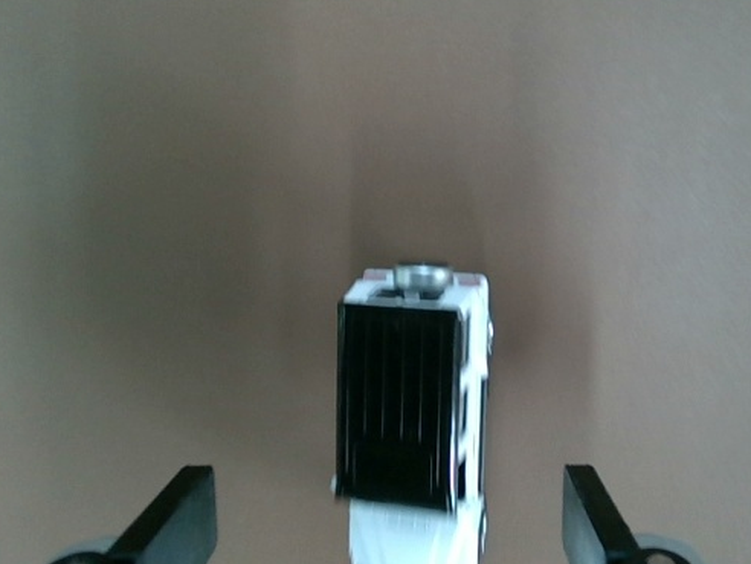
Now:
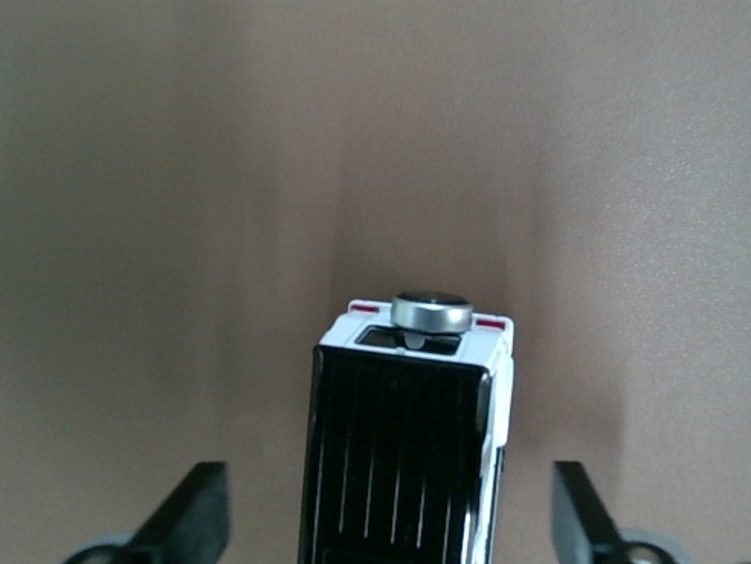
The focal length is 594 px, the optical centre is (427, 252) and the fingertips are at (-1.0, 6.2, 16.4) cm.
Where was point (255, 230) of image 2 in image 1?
[288, 221]
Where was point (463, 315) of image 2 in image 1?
[446, 275]
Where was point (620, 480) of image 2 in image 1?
[594, 392]
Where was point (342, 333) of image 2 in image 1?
[358, 293]
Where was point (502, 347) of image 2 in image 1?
[477, 297]
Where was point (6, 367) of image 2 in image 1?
[105, 342]
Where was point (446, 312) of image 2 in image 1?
[434, 274]
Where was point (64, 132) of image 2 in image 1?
[138, 158]
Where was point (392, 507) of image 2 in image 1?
[399, 414]
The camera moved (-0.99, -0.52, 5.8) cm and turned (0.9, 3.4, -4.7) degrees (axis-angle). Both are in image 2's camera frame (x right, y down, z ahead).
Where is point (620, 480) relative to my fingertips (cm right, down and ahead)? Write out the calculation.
In image 1: (594, 392)
Lens distortion: small
Corrected for the turn = (594, 392) rotated by (-0.9, -3.4, 4.7) degrees = (545, 411)
Shift in x = 545 - 620 = -75 px
Pixels from centre = 545 - 427 = 118 px
Depth = (focal length × move right - pixels from centre × move ahead) / shift = (594 × (-0.99) - 118 × 5.8) / (-75) = (-588.06 - 684.4) / (-75) = -1272.46 / (-75) = 17.0 cm
Right of the camera = (x - centre x) × depth / focal length = (620 - 427) × 17.0 / 594 = 5.5 cm
Down from the camera = (y - centre y) × depth / focal length = (480 - 252) × 17.0 / 594 = 6.5 cm
From the fingertips = (right, down, depth) - fingertips = (5.5, 6.5, 17.0) - (-1.0, 6.2, 16.4) = (6.5, 0.3, 0.6) cm
Between the fingers? no
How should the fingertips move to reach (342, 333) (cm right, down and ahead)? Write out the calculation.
In image 1: (358, 293)
Lens distortion: small
Corrected for the turn = (358, 293) rotated by (-0.9, -3.4, 4.7) degrees = (318, 295)
Shift in y = 295 - 333 = -38 px
Pixels from centre = 295 - 252 = 43 px
Depth = (focal length × move down - pixels from centre × move ahead) / shift = (594 × (-0.52) - 43 × 5.8) / (-38) = (-308.88 - 249.4) / (-38) = -558.28 / (-38) = 14.7 cm
Right of the camera = (x - centre x) × depth / focal length = (342 - 427) × 14.7 / 594 = -2.1 cm
Down from the camera = (y - centre y) × depth / focal length = (333 - 252) × 14.7 / 594 = 2.0 cm
From the fingertips = (right, down, depth) - fingertips = (-2.1, 2.0, 14.7) - (-1.0, 6.2, 16.4) = (-1.1, -4.2, -1.7) cm
Between the fingers? no
